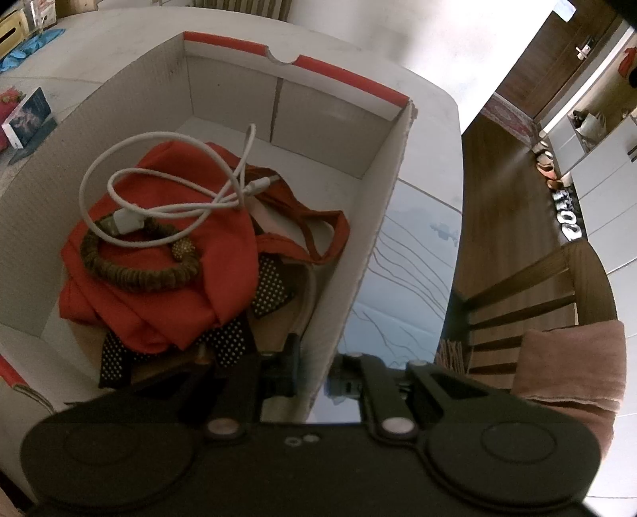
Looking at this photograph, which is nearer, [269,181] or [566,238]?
[269,181]

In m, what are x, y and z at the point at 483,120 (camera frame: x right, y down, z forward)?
(1.241, -1.160, 1.712)

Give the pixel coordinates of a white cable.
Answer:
(159,199)

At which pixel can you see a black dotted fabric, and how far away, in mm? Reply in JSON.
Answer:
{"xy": [270, 290], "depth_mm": 178}

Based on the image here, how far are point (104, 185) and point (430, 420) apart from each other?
0.270m

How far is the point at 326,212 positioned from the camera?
0.228 meters

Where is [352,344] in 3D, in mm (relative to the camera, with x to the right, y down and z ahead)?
(28, 53, 224)

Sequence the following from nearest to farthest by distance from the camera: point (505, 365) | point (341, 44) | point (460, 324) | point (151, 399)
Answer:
point (151, 399) → point (341, 44) → point (505, 365) → point (460, 324)

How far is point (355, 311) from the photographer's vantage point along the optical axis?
23.4 cm

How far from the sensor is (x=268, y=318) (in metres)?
0.186

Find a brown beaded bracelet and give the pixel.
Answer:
(135, 275)

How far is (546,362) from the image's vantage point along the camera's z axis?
358 mm

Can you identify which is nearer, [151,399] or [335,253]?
[151,399]

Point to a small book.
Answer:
[27, 119]

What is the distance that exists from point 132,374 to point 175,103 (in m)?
0.246

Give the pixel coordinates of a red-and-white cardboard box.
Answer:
[370,255]

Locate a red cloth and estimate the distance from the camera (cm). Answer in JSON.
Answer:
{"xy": [163, 311], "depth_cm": 13.9}

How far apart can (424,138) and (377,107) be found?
169 mm

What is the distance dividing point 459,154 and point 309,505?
41.3 centimetres

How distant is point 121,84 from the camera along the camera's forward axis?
0.152 metres

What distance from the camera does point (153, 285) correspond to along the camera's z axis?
136 millimetres

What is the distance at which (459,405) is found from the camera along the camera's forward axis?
0.198 ft

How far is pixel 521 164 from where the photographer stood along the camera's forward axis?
1635mm
